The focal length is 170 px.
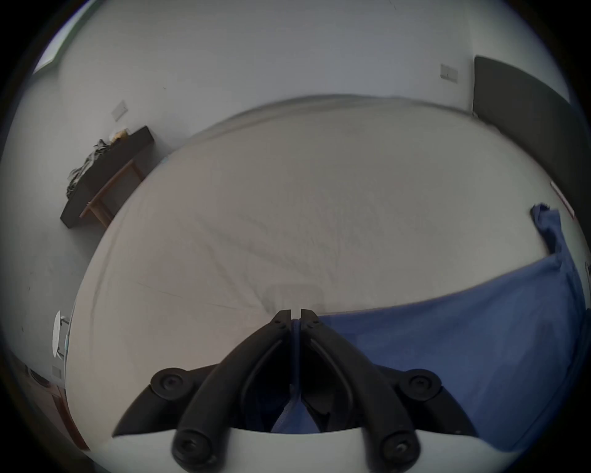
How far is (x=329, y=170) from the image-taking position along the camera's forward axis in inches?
10.59

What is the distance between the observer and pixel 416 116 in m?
0.443

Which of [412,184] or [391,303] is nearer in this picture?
[391,303]

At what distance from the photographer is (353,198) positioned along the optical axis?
0.219m

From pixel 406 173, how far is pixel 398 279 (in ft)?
0.623

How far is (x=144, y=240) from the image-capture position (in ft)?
0.856

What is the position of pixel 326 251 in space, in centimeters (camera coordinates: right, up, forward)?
(3.2, -1.4, 17.8)

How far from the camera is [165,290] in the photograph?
181mm

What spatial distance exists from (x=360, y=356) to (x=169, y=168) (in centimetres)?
74.0

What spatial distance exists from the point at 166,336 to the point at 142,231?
0.268 meters

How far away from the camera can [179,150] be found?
2.197 feet

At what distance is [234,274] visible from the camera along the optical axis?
0.180m

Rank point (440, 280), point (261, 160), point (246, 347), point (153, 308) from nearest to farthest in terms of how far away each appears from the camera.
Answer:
point (246, 347), point (440, 280), point (153, 308), point (261, 160)

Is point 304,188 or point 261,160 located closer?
point 304,188

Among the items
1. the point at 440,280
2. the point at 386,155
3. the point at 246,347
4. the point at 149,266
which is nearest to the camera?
the point at 246,347

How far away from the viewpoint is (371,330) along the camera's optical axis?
12.0 centimetres

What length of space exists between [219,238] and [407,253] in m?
0.225

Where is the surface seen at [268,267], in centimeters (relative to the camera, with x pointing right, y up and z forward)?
(-2.9, -3.1, 17.9)

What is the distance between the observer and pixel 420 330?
4.32 inches

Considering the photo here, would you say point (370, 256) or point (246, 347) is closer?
point (246, 347)

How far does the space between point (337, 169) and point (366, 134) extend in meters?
0.186

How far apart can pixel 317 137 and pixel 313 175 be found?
0.176 m

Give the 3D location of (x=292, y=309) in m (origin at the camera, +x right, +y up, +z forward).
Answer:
(-0.003, -0.064, 0.147)
